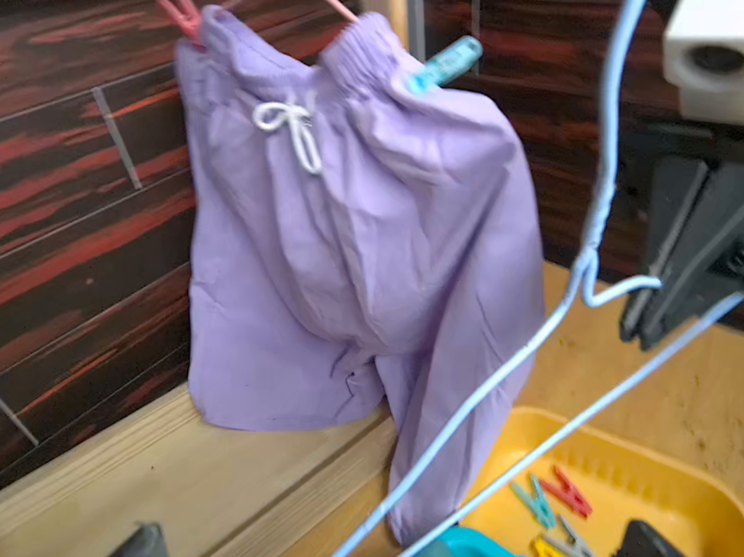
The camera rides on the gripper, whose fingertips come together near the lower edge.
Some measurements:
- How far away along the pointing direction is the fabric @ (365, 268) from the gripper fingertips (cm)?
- 29.7 centimeters.
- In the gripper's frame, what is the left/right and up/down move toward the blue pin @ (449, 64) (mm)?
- 45 millimeters to the right, 64 millimeters up.
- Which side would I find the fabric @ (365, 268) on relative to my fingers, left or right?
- Left.
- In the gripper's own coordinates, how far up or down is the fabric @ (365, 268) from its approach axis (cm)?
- 8.5 centimeters down.
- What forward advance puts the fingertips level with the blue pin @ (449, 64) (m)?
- 0.291 meters.
